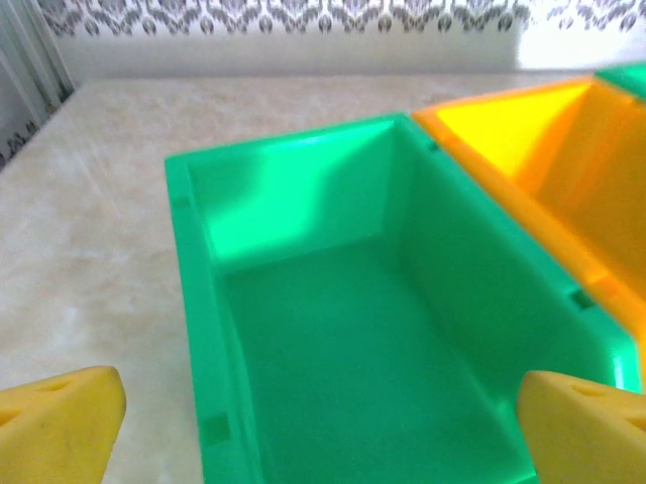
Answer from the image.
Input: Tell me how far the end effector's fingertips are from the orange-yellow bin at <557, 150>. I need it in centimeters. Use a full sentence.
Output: Distance from the claw tips to the orange-yellow bin at <557, 150> is estimated at 23.4 centimeters.
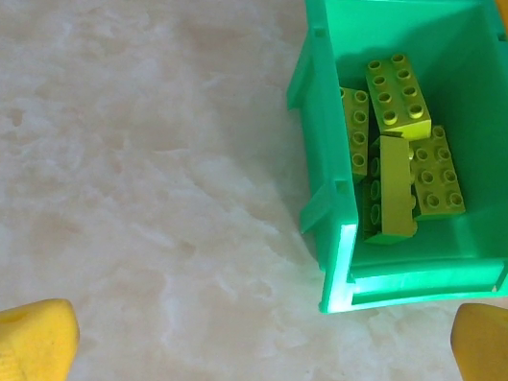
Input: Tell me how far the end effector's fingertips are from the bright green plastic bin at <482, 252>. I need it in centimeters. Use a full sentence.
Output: Distance from the claw tips to the bright green plastic bin at <482, 252> is estimated at 19.1 centimeters.
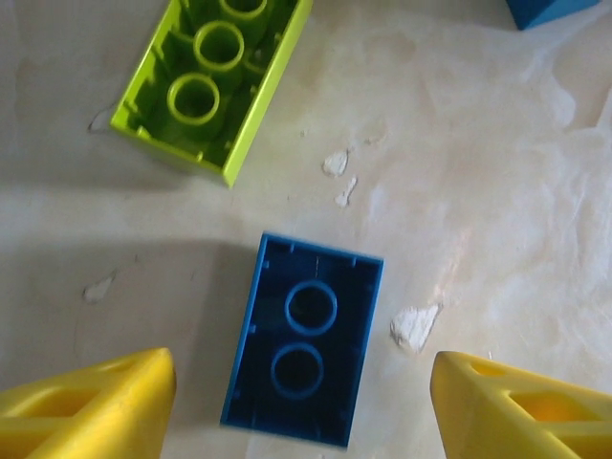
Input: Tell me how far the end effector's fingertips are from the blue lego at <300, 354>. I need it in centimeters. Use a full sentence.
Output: Distance from the claw tips to the blue lego at <300, 354> is estimated at 0.4 centimeters.
